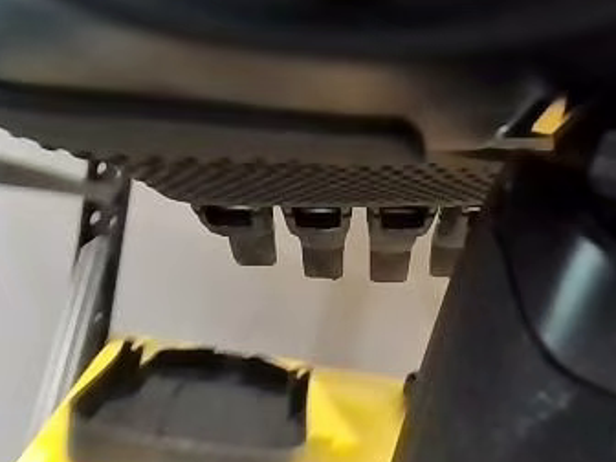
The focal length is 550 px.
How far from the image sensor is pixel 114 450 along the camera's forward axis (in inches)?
11.85

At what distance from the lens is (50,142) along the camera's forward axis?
0.229ft

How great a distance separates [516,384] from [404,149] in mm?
31

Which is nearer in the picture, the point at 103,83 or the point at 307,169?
the point at 103,83

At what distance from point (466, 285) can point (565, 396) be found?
0.02m

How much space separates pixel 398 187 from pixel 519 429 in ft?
0.13

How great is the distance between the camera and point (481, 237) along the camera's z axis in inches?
2.69

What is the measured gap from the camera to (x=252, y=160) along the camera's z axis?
0.252 ft

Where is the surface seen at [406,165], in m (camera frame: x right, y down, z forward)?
(0.013, -0.008, 0.072)

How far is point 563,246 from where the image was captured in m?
0.06

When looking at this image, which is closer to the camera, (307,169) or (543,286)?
(543,286)

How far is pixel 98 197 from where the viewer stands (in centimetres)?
63.9

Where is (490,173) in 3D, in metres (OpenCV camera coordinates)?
(0.027, -0.008, 0.082)

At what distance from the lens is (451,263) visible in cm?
15.6

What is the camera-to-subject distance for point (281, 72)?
2.28 inches

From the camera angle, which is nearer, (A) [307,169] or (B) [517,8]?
(B) [517,8]

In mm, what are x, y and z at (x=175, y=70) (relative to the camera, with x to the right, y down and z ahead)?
(-13, -16, 60)

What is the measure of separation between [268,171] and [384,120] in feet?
0.09

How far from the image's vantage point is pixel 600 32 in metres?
0.05
